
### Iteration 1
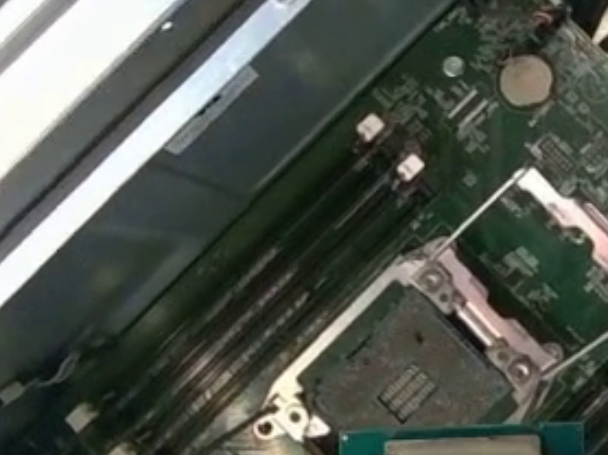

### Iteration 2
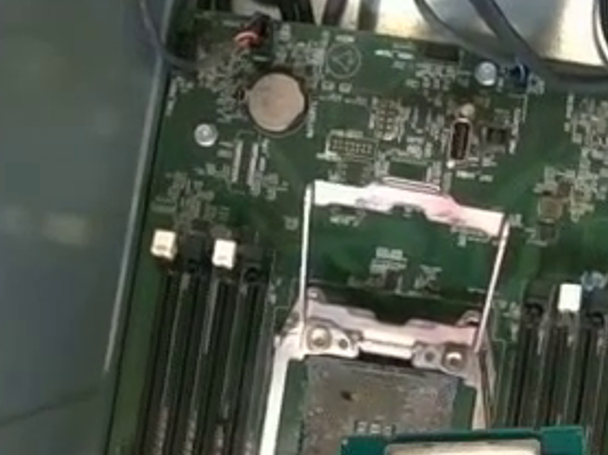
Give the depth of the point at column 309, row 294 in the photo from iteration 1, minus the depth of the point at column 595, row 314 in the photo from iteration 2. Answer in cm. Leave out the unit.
5.1
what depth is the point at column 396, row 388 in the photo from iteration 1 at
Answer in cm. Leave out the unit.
32.0

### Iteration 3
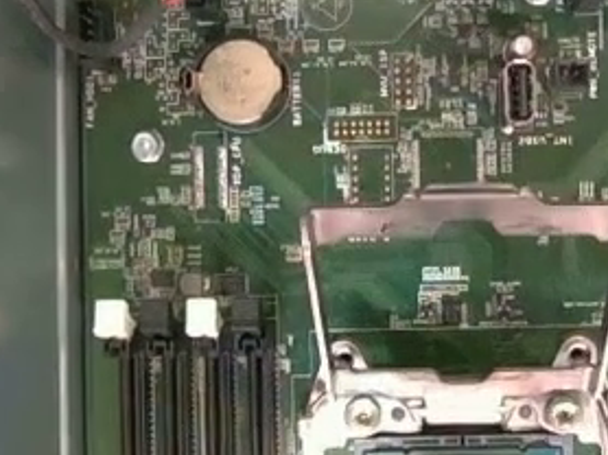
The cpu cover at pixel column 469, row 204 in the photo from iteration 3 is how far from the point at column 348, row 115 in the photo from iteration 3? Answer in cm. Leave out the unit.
3.6
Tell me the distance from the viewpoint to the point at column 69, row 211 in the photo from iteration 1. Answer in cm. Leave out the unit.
18.8
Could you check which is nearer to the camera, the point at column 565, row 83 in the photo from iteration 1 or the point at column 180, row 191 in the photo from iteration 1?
point at column 180, row 191 in the photo from iteration 1
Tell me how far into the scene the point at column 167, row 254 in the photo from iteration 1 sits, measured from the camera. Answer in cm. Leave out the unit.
31.9
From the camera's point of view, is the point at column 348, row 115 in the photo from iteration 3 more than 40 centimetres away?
No.
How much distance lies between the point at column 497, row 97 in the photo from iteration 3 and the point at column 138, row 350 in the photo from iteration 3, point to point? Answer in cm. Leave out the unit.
10.3
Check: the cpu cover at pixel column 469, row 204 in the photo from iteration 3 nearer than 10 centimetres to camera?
No.
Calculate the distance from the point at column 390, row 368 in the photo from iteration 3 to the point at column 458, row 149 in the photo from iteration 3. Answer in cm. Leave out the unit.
5.4
